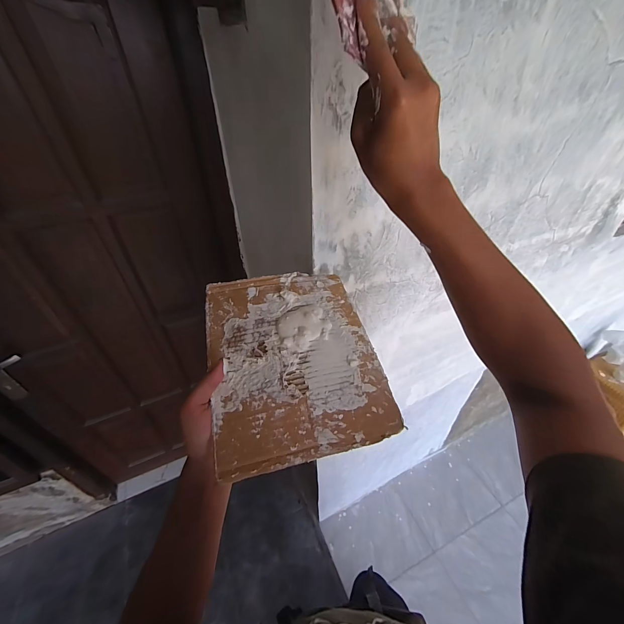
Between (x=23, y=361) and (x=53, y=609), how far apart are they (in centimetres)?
97.7

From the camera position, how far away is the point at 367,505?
132.4 centimetres

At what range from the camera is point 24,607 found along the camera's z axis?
111.4 centimetres

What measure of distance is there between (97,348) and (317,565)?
119.4 cm

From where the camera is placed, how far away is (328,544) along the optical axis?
1215 mm

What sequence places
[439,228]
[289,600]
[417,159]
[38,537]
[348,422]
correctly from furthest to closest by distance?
[38,537] > [289,600] > [348,422] > [439,228] > [417,159]

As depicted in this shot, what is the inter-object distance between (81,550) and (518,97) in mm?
1972

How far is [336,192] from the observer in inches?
15.34

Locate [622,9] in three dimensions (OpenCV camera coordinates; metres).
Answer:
(0.417, -0.407, 0.397)

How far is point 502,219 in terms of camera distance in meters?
0.561

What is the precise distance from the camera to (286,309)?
381mm

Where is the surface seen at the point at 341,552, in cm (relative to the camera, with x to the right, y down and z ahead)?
(12.0, 97.9, 120.1)

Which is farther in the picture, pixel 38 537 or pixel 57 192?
pixel 38 537

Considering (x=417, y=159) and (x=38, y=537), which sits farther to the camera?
(x=38, y=537)

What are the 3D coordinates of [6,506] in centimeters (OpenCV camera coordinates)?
(-112.7, 71.9, 109.0)

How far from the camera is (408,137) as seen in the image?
22.9 centimetres

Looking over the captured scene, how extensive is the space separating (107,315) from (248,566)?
3.659 ft

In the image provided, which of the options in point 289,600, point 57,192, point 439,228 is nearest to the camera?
point 439,228

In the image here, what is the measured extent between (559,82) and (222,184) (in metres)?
0.702

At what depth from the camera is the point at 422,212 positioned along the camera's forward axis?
26.4 cm

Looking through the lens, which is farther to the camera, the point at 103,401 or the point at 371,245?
the point at 103,401

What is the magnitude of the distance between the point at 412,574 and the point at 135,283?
1.485m

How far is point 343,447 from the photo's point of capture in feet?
0.926
